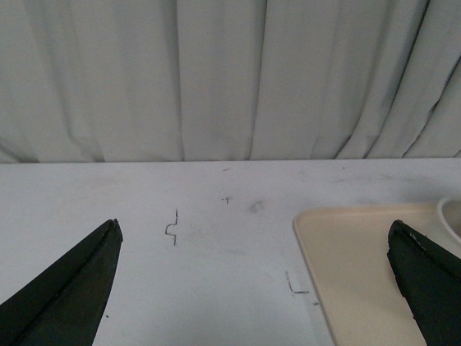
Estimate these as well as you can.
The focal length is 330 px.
1. Where does the beige rectangular plastic tray at (343, 242) sit laterally compared with the fingertips (metres)? Answer in a sentence.
The side-to-side move that centers the gripper on the beige rectangular plastic tray at (343, 242) is 0.157 m to the right.
2. 0.49 m forward along the gripper axis — would that still leave it short of the beige rectangular plastic tray at (343, 242)?
No
